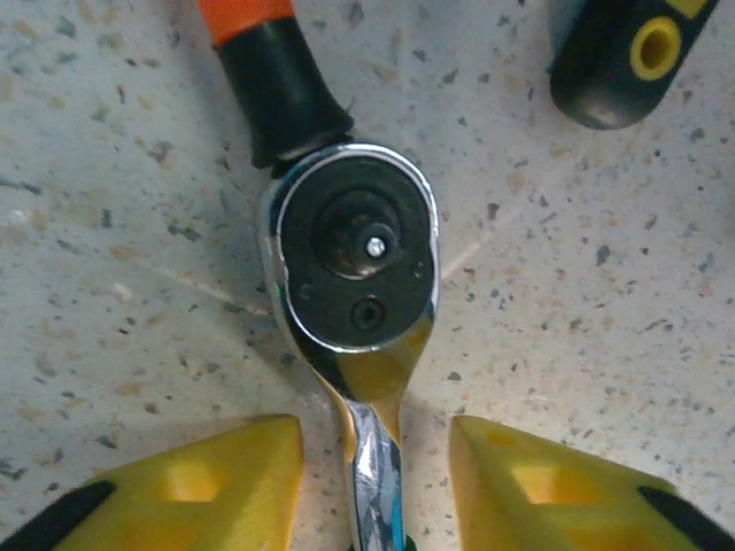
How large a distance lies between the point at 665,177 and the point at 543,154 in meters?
0.028

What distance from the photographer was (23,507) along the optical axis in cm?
8.5

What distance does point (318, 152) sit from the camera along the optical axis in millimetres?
62

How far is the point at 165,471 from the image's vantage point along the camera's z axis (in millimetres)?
68

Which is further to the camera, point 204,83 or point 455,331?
point 455,331

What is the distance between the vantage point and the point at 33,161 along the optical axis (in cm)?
6.6

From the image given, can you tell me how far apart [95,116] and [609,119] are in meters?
0.080

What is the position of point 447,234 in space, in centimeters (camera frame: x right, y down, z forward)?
(1.5, -0.7, 8.3)

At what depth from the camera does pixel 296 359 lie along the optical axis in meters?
0.086

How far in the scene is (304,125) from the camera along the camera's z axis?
0.061 metres

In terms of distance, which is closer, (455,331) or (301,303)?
(301,303)

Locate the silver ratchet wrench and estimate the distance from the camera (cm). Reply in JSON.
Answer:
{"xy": [356, 253], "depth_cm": 6.4}

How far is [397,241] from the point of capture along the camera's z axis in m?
0.066

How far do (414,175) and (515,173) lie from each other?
2.6 centimetres

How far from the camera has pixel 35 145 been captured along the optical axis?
0.065 metres

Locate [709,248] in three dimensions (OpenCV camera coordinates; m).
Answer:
(0.075, -0.006, 0.097)

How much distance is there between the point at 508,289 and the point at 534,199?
1.9 centimetres
